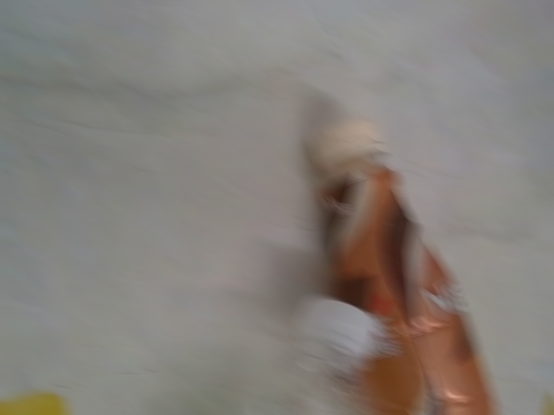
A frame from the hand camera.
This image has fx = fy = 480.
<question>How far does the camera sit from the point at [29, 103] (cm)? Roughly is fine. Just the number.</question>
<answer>16</answer>
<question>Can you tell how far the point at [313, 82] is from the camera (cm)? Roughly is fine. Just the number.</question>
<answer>26</answer>
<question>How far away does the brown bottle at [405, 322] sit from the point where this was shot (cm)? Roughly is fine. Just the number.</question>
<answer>20</answer>
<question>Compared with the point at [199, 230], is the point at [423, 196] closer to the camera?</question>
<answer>no</answer>
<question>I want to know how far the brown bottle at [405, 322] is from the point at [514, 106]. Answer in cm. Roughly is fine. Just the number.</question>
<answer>31</answer>
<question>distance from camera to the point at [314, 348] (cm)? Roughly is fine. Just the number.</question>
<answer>19</answer>
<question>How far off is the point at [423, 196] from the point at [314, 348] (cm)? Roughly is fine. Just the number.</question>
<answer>16</answer>
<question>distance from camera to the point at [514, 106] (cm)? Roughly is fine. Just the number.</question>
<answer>42</answer>
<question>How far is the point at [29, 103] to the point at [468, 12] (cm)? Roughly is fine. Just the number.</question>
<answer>35</answer>
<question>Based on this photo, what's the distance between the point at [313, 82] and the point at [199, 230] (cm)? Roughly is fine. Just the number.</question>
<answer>11</answer>
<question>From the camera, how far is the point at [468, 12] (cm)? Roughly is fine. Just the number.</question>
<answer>39</answer>
